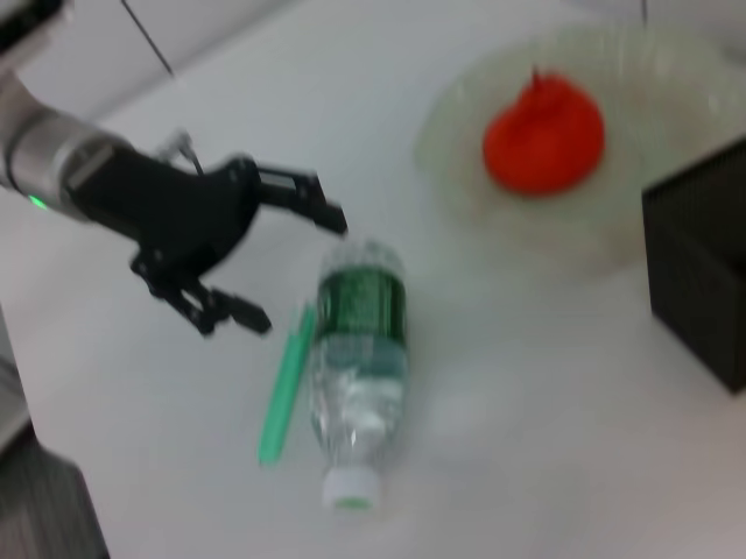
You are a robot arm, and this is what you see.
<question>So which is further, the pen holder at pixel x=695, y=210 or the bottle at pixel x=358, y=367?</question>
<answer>bottle</answer>
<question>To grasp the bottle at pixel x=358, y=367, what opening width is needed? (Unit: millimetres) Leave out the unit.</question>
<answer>58</answer>
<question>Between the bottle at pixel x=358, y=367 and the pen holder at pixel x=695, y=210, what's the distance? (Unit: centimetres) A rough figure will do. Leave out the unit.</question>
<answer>20</answer>
